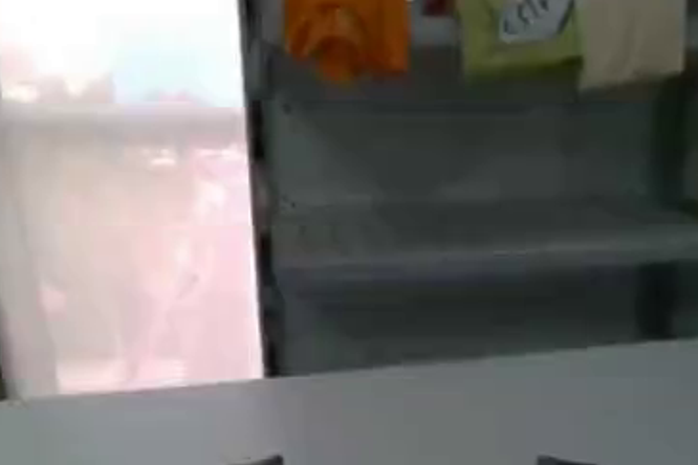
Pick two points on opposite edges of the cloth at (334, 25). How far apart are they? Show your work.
Actual span ~ 17.7 cm
Edge pixels: (285, 25), (408, 25)
Span in pixels = 408 - 285 = 123 px
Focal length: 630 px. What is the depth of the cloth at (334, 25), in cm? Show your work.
Depth = focal length * actual span / span in pixels = 630 * 17.7 / 123 = 90.7 cm
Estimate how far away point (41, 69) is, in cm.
139.0
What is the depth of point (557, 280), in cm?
148.0
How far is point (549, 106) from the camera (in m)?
1.381
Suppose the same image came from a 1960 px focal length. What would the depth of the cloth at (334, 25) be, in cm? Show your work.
Depth = focal length * actual span / span in pixels = 1960 * 17.7 / 123 = 282.0 cm
